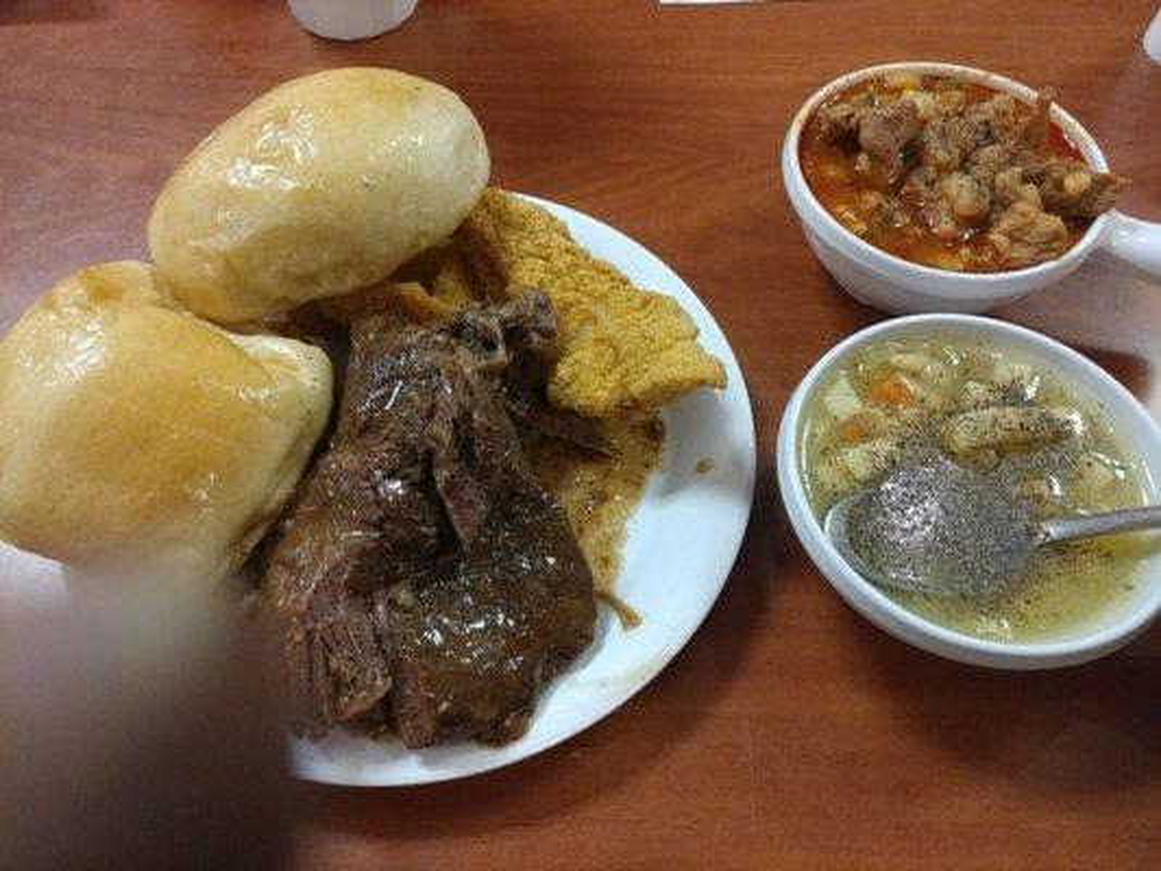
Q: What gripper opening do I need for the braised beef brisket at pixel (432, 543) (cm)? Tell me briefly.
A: 10.9 cm or so.
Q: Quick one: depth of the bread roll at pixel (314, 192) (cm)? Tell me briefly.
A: 55.1 cm, roughly.
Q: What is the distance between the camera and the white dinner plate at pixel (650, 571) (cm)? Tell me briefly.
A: About 55.7 cm from the camera.
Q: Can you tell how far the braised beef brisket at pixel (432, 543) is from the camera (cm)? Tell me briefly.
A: Depth: 53.5 cm.
